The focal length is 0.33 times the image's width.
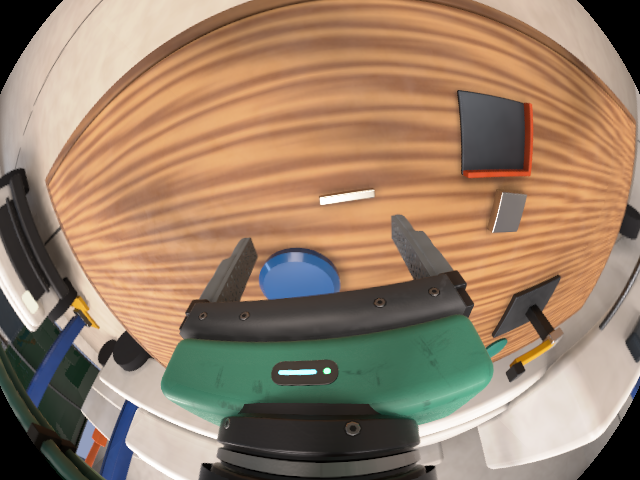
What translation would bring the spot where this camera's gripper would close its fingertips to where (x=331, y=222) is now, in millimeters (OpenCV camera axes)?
(12, -18, 76)

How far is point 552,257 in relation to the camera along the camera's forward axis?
0.259 m

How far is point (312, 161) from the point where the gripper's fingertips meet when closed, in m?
0.089

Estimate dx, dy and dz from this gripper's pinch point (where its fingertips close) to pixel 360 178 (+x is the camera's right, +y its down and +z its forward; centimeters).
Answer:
(4.2, -6.2, 5.0)

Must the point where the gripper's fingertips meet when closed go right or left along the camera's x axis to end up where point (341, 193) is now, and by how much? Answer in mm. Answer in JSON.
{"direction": "right", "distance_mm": 22}

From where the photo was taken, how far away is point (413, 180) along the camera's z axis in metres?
0.212

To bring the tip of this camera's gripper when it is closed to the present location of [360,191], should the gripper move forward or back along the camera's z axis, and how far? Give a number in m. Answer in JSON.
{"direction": "forward", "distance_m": 0.049}

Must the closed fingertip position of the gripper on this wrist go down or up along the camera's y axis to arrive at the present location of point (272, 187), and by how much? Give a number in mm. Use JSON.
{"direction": "up", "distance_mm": 55}

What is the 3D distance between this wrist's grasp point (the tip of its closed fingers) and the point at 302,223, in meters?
0.082

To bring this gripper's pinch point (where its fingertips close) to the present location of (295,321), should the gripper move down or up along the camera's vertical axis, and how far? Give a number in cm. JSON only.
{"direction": "down", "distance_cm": 3.0}

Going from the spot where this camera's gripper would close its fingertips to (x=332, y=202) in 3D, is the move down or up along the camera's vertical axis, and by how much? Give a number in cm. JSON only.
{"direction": "up", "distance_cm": 3.7}

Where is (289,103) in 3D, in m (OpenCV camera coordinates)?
(-0.030, -0.134, 0.177)

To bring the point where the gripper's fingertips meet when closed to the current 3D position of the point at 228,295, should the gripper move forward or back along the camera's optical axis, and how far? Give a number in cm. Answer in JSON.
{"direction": "back", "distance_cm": 4.8}

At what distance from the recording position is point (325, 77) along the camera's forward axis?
163mm

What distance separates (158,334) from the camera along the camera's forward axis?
41.1cm

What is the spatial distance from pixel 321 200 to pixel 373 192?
0.182 feet

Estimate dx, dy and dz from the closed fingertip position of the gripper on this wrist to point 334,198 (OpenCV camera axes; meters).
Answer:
(0.014, -0.041, 0.054)

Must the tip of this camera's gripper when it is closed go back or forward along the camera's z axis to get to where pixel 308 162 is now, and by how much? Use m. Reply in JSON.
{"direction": "forward", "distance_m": 0.043}
